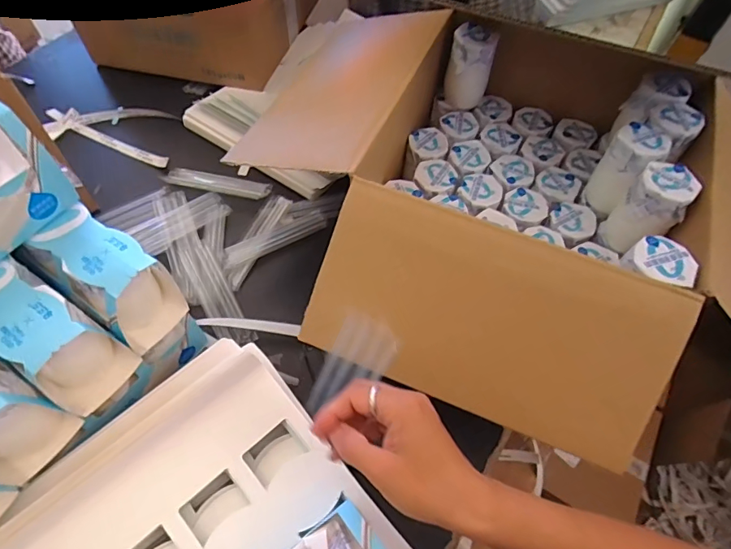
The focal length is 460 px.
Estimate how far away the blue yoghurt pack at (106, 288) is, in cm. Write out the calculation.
Endpoints: (47, 225), (173, 328)
Real span ≈ 15.1 cm
Span in the image = √((173 − 47)² + (328 − 225)²) = 163 px
Distance from the camera = focal length × real span ÷ span in the image = 460 × 15.1 ÷ 163 = 42.6 cm
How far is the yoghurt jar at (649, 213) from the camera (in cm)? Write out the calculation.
Endpoints: (685, 166), (616, 252)
Real span ≈ 11.8 cm
Span in the image = √((685 − 616)² + (252 − 166)²) = 110 px
Distance from the camera = focal length × real span ÷ span in the image = 460 × 11.8 ÷ 110 = 49.3 cm
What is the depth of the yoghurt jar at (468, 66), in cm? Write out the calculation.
Endpoints: (479, 25), (458, 109)
Real span ≈ 11.6 cm
Span in the image = √((479 − 458)² + (109 − 25)²) = 87 px
Distance from the camera = focal length × real span ÷ span in the image = 460 × 11.6 ÷ 87 = 61.3 cm
